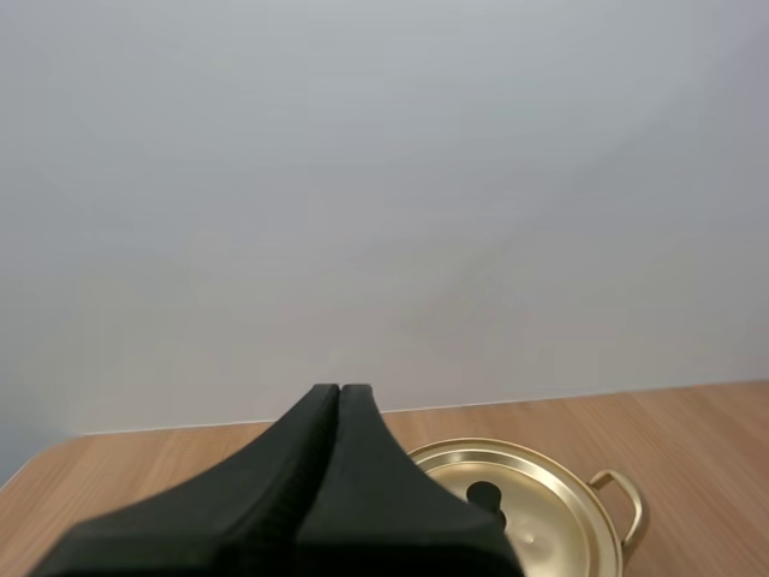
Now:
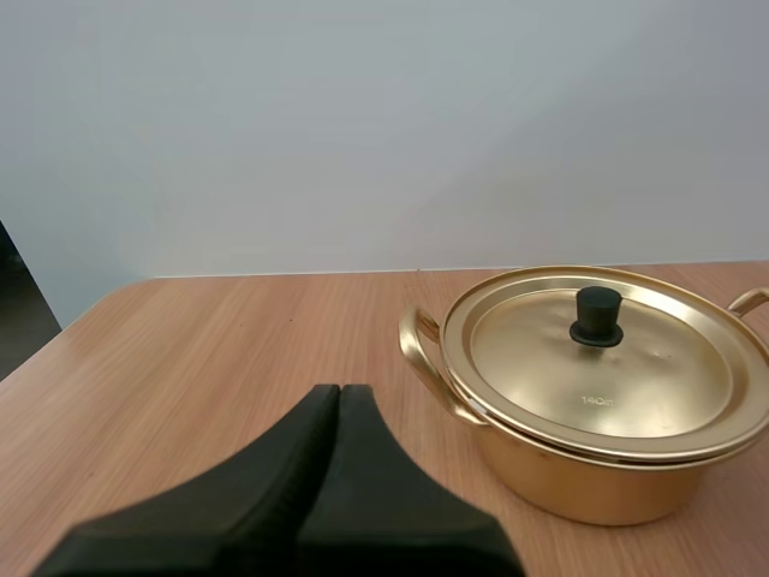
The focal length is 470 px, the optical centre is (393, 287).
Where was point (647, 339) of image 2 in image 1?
[525, 524]
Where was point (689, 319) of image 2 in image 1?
[560, 493]
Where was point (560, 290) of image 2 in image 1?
[460, 463]
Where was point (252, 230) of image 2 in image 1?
[186, 386]
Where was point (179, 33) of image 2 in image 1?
[120, 224]
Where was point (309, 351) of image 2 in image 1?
hidden
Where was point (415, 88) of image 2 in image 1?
[335, 268]
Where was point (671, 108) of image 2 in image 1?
[547, 280]
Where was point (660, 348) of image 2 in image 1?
[535, 531]
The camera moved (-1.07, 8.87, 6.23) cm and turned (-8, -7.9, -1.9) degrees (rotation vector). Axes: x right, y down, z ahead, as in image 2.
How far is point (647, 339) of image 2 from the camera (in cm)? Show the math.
Same point in image 1: (525, 524)
Lens distortion: small
Corrected for the turn = (525, 524) rotated by (8, 7.9, 1.9) degrees = (581, 461)
Disparity in y = 461 − 339 = 122 px
Pixels from centre = 461 − 287 = 174 px
Depth = (focal length × move down − pixels from centre × move ahead) ÷ disparity = (470 × 8.87 − 174 × 6.23) ÷ 122 = (4168.9 − 1084.02) ÷ 122 = 3084.88 ÷ 122 = 25.3 cm
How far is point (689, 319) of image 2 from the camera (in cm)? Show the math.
Same point in image 1: (560, 493)
Lens distortion: small
Corrected for the turn = (560, 493) rotated by (8, 7.9, 1.9) degrees = (620, 435)
Disparity in y = 435 − 319 = 116 px
Pixels from centre = 435 − 287 = 148 px
Depth = (focal length × move down − pixels from centre × move ahead) ÷ disparity = (470 × 8.87 − 148 × 6.23) ÷ 116 = (4168.9 − 922.04) ÷ 116 = 3246.86 ÷ 116 = 28.0 cm
